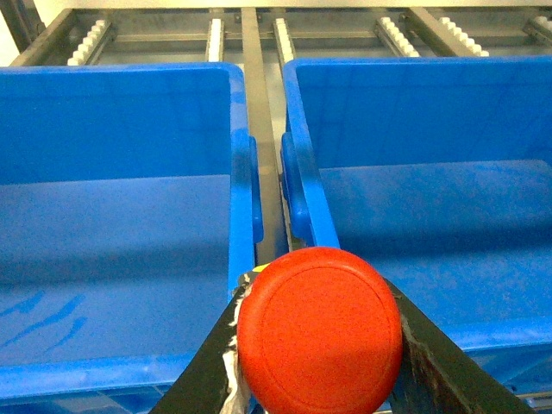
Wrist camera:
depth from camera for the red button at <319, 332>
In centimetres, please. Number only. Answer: 7.0
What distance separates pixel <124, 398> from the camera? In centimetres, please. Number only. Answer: 19.0
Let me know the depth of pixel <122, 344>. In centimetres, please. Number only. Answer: 33.5
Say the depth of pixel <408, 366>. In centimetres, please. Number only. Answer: 7.7
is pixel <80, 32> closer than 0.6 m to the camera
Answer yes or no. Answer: no
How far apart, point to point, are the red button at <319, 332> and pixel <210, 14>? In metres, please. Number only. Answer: 1.014
